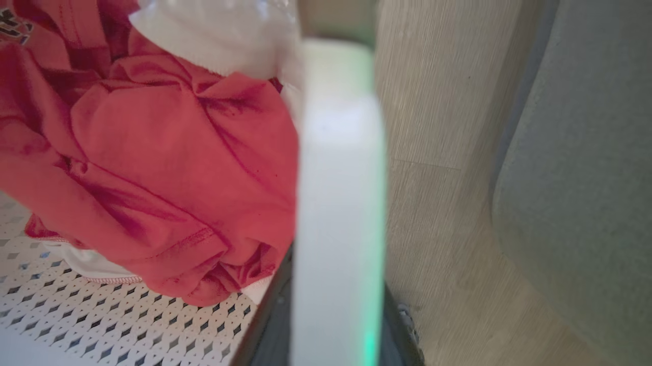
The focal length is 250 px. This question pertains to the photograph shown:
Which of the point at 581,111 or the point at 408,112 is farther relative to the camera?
the point at 408,112

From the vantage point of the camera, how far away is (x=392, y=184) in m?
0.377

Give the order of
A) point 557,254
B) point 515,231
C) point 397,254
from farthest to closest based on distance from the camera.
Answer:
1. point 397,254
2. point 515,231
3. point 557,254

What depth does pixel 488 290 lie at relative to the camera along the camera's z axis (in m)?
0.424

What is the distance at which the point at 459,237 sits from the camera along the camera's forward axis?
1.298 feet

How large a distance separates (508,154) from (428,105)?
0.140 metres

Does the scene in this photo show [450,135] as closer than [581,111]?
No

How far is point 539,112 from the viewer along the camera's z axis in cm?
20.3

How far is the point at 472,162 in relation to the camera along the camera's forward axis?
1.174 feet

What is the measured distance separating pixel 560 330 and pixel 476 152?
40.6 centimetres

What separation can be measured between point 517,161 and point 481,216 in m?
0.196

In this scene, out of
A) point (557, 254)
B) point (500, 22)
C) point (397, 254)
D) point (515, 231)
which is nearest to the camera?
point (557, 254)

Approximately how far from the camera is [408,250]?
40.9cm

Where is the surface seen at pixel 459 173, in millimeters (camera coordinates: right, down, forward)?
(197, -12, 364)

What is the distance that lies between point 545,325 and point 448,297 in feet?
0.652

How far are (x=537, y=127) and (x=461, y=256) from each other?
0.882 feet

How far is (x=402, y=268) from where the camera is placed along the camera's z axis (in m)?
0.420

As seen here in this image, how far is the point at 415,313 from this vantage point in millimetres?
449

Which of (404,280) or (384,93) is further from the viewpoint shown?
(404,280)

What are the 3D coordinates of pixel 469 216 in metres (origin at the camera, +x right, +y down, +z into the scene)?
(0.223, 0.054, 0.384)

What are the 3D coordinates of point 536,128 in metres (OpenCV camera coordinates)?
(0.175, -0.044, 0.202)

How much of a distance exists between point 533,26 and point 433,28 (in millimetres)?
121

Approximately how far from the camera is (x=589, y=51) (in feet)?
0.553
